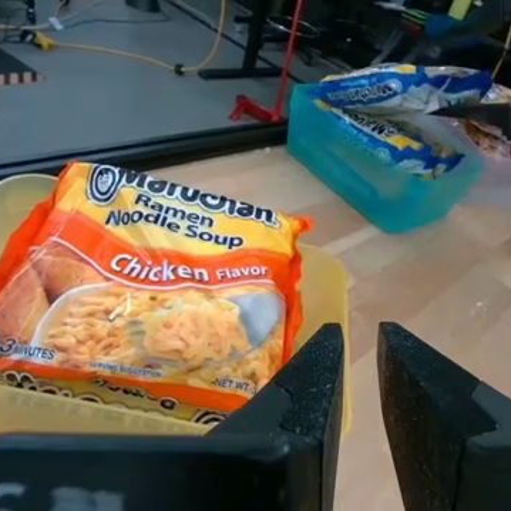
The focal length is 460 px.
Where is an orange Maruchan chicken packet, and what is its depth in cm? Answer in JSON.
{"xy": [137, 313], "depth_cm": 18.6}
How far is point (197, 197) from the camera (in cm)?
22.9
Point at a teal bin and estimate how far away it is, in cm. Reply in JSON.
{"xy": [400, 199], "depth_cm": 40.8}
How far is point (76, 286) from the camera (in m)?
0.189
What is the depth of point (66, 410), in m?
0.161
